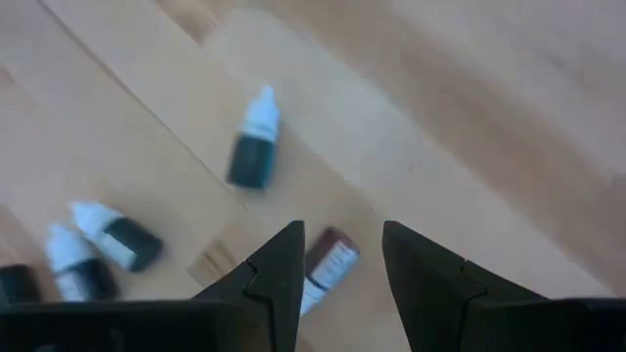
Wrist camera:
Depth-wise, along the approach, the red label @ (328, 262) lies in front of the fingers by 0.7 inches.
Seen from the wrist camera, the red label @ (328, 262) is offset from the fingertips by 0.2 inches left.
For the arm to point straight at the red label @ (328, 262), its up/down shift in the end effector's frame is 1.0 inches down.
